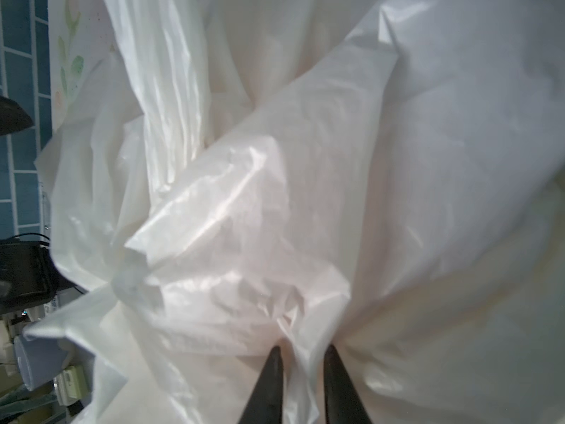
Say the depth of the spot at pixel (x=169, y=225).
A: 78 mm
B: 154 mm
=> A
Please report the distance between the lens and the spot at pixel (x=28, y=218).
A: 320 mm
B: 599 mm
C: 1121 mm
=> B
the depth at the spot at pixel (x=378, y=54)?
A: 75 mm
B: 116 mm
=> A
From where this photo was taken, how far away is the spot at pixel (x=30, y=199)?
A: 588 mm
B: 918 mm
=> A
